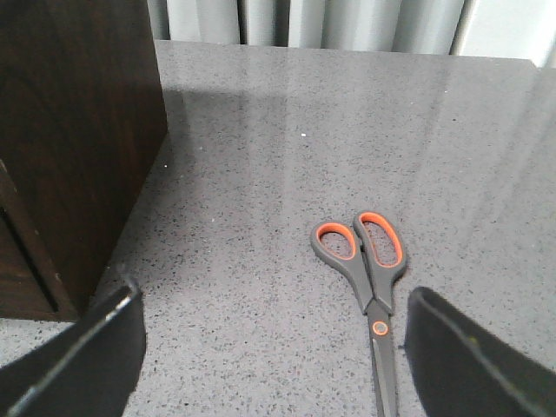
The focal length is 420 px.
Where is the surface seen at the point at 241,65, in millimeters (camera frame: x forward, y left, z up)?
(622, 57, 195)

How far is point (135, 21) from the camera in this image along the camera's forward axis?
368mm

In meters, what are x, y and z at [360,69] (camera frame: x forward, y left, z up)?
(0.622, -0.116, 0.189)

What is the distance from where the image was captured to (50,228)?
256 mm

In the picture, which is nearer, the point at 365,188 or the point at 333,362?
the point at 333,362

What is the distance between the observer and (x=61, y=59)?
0.832 feet

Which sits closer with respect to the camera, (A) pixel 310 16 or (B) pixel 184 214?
(B) pixel 184 214

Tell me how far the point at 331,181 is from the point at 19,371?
14.85 inches

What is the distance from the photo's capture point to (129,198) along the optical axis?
38.4 centimetres

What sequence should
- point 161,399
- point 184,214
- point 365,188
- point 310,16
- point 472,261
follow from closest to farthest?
point 161,399
point 472,261
point 184,214
point 365,188
point 310,16

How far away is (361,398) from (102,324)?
0.751ft

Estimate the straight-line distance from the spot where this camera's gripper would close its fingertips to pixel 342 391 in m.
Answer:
0.189

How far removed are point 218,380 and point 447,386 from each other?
22.5 centimetres

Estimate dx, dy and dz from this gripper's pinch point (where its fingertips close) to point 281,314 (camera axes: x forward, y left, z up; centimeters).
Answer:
(20.0, 0.0, -5.4)

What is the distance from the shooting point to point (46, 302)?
0.283 meters

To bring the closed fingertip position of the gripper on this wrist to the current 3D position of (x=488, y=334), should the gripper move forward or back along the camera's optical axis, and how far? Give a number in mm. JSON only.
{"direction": "back", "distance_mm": 30}

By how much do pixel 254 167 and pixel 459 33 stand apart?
430 mm

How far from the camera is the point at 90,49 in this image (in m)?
0.290

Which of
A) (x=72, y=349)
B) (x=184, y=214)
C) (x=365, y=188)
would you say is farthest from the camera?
(x=365, y=188)

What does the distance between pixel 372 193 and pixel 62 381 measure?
0.375m

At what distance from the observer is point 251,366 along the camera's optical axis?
28.8 cm

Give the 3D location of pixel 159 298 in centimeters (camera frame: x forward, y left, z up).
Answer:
(32.3, 9.2, -7.5)

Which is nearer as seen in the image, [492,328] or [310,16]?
[492,328]

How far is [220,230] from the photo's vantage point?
37.8 cm

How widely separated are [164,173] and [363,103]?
0.272m

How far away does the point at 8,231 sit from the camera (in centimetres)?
23.7

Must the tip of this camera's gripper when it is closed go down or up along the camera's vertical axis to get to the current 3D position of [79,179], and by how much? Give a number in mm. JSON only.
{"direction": "up", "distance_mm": 45}
